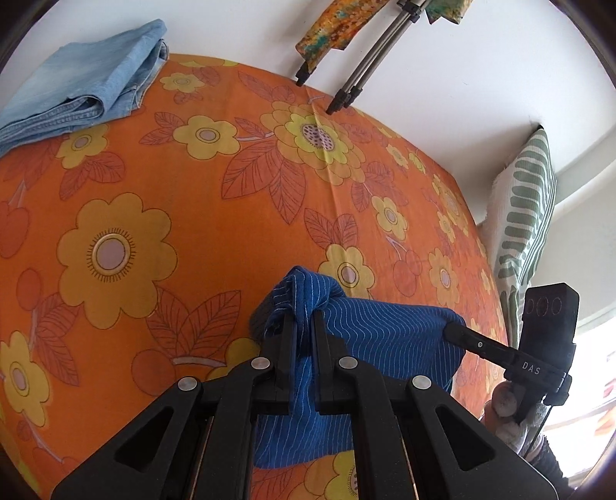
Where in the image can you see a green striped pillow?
(528,215)

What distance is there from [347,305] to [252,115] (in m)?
0.257

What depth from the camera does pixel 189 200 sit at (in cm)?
17.9

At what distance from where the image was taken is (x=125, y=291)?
0.421ft

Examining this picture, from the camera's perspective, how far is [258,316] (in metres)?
0.156

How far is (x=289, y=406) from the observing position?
0.203 ft

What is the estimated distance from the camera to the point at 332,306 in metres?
0.146

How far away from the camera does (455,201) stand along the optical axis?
54.2 centimetres

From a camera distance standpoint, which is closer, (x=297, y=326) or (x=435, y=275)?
(x=297, y=326)

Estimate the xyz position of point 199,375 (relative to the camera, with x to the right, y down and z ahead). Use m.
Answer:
(-0.069, 0.080, 0.132)

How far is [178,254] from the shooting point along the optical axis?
0.519 feet

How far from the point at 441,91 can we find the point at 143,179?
0.590m

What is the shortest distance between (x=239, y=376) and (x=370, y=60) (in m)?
0.414

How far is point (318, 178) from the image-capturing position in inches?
10.50

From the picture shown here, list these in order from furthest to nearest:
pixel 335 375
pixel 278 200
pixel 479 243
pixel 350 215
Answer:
pixel 479 243 → pixel 350 215 → pixel 278 200 → pixel 335 375

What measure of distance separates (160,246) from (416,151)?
61.2 cm

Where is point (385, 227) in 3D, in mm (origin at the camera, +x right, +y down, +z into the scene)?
(105, -36, 292)

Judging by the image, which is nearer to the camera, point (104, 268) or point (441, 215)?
point (104, 268)

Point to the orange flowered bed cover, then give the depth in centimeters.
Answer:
(193, 200), 18.0 centimeters
